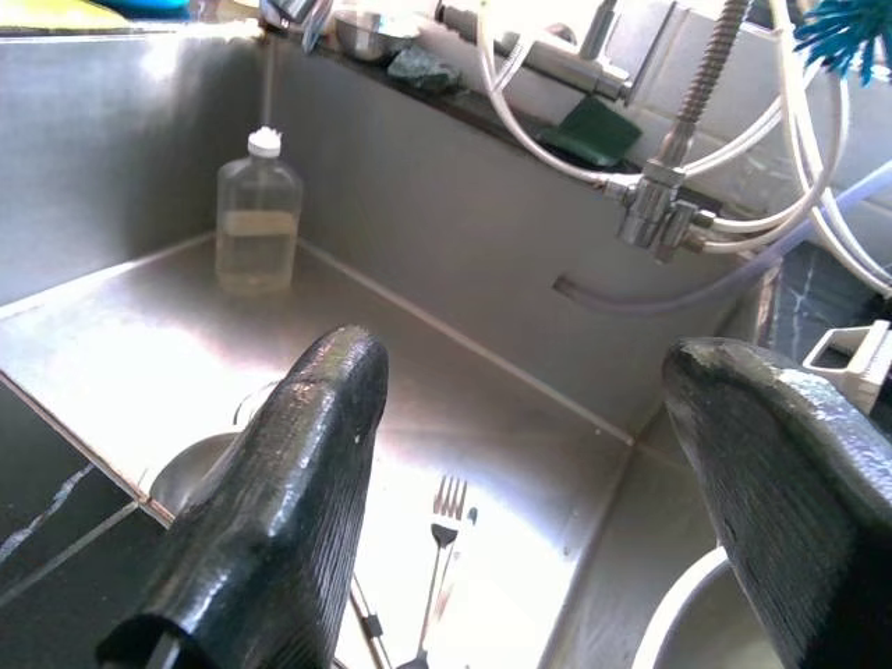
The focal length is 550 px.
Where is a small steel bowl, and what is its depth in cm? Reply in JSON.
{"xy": [370, 35], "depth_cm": 53.0}
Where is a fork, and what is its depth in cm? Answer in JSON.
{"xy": [450, 495], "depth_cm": 46.0}
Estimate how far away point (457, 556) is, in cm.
42.1
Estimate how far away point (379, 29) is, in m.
0.530
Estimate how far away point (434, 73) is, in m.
0.508
